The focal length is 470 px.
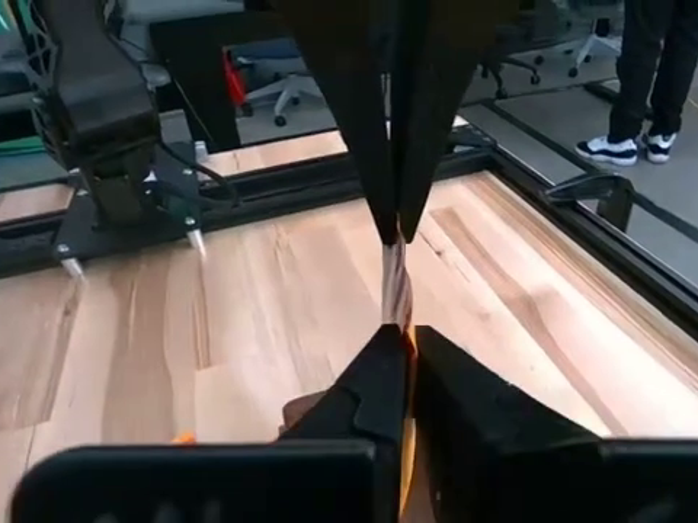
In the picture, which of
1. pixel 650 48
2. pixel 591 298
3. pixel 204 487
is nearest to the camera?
pixel 204 487

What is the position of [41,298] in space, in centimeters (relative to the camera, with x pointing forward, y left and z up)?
(39.7, 25.5, -3.1)

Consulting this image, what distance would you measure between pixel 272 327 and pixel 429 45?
0.885 ft

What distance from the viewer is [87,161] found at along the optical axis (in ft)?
1.255

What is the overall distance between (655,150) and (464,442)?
276.6cm

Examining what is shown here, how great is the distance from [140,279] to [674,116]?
8.712 feet

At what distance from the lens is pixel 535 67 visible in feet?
11.118

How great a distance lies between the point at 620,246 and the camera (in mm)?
363

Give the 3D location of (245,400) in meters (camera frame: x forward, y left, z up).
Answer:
(0.296, 0.064, -0.087)

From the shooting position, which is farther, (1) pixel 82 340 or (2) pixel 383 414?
(1) pixel 82 340

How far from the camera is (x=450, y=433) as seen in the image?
0.234 ft

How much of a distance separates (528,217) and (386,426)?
0.407 meters

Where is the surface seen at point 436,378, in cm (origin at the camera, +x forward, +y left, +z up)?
(7.7, -1.5, -1.9)

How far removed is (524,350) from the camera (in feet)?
1.003

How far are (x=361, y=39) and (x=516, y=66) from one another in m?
3.904

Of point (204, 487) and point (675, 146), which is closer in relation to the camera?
point (204, 487)

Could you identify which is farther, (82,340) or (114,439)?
(82,340)

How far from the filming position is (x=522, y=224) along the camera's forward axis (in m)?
0.422

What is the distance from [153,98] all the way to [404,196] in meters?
0.319

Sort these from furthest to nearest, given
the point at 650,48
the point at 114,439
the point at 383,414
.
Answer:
the point at 650,48 → the point at 114,439 → the point at 383,414

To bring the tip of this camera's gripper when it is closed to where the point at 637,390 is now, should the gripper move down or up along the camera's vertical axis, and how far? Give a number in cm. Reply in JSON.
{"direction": "down", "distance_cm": 5.9}

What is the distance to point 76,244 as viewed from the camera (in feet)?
1.352

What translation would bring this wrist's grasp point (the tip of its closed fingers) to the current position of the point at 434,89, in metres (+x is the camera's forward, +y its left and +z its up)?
(0.003, -0.005, 0.060)

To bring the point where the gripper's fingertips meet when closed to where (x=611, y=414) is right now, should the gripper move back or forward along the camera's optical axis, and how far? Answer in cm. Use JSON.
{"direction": "forward", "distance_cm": 15.3}

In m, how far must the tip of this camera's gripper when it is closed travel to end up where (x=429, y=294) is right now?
0.255

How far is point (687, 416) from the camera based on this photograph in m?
0.256

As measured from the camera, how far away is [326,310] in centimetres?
35.6
